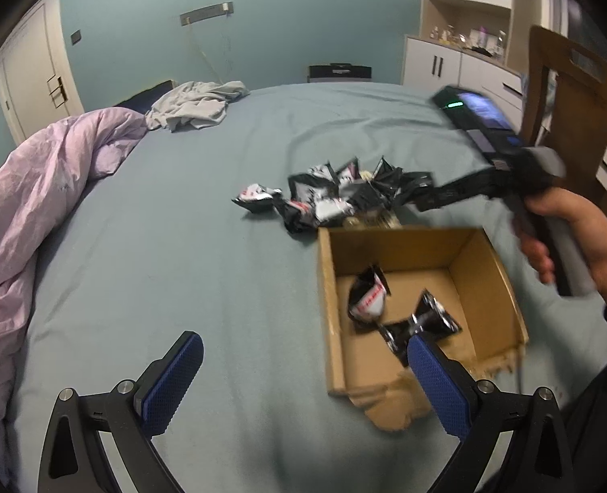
Operator: What depth would a depth sensor at the camera report for the surface at 450,290? Report lengths in millimeters.
Robot: 257 mm
Operator: Which is further into the scene, the surface at 98,176 or the surface at 125,253?
Robot: the surface at 98,176
Operator: Distance from camera: which is greater, the surface at 269,359 or the teal bedsheet at pixel 188,247?
Robot: the teal bedsheet at pixel 188,247
